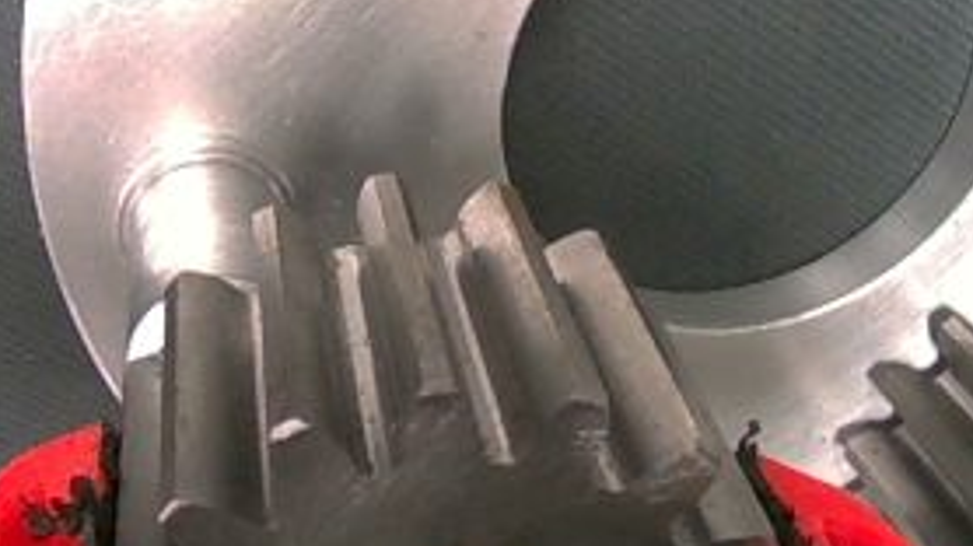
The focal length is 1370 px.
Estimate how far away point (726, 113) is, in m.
0.138
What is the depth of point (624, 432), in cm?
8.1
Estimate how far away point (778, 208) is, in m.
0.140
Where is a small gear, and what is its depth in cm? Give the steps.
Location: (439, 530)
Edge pixels: (121, 507), (771, 542)
Apparent size = sqrt((771 - 121)**2 + (542 - 507)**2) = 651 px
True size ~ 3.9 cm
Distance = focal length * true size / apparent size = 1370 * 3.9 / 651 = 8.2 cm
